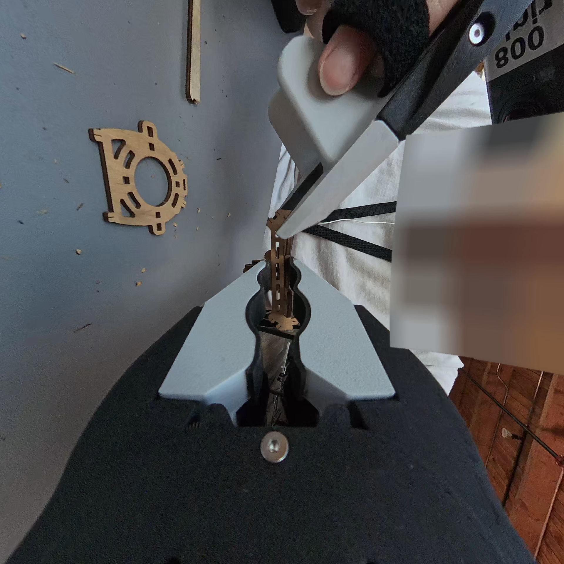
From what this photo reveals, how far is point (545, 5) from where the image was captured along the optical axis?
0.358 feet

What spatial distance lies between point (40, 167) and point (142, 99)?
58mm

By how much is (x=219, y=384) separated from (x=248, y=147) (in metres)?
0.207

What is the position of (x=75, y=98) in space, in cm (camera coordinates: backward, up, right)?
(-8.9, 6.9, -7.7)

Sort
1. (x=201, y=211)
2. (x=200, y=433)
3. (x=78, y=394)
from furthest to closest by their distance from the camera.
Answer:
(x=201, y=211)
(x=78, y=394)
(x=200, y=433)

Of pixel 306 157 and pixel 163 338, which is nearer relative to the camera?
pixel 163 338

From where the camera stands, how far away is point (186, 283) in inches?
6.70

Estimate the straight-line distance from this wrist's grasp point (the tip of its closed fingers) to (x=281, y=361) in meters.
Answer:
0.173

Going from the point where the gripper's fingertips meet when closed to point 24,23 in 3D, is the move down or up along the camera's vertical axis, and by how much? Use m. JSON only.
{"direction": "up", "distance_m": 0.066}

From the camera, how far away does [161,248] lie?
0.141 meters

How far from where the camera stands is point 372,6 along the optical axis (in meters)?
0.080

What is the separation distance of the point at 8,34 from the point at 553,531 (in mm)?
4746

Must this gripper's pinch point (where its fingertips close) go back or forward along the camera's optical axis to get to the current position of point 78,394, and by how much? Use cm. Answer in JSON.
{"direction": "back", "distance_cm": 4.0}

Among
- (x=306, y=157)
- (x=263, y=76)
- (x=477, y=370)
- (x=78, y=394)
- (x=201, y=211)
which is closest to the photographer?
(x=78, y=394)

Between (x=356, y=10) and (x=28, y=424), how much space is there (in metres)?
0.199

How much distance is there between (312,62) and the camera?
0.315 ft

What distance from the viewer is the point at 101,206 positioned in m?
0.105

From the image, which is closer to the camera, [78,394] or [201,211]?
[78,394]

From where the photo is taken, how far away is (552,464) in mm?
2513

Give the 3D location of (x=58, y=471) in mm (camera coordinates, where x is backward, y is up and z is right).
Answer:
(-111, -89, -105)

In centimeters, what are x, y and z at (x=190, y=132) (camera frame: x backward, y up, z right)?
(-14.5, 9.2, -5.6)

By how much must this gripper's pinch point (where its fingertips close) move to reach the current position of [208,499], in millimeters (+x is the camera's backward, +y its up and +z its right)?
(110, -54, -13)

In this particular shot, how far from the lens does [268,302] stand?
0.155m

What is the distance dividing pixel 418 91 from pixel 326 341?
0.329 feet

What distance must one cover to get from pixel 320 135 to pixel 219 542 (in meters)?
0.126

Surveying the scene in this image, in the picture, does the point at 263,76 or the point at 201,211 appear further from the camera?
the point at 263,76

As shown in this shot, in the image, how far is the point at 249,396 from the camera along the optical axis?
0.253ft
